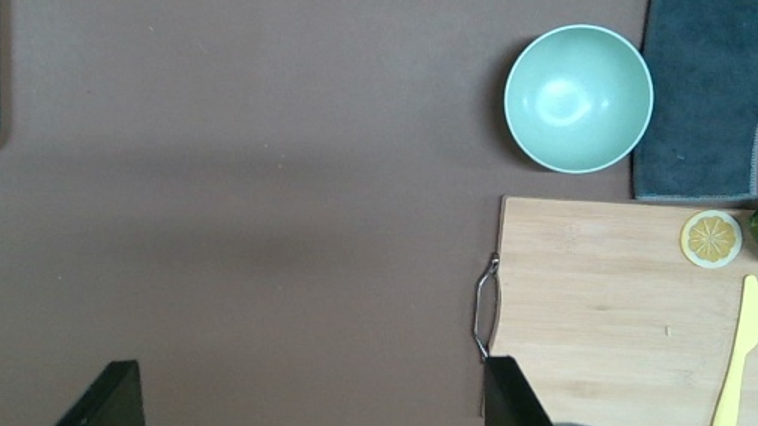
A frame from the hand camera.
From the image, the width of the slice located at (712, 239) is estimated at 6 cm.
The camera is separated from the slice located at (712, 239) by 57 cm.
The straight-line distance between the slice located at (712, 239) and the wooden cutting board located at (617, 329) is 13 cm.
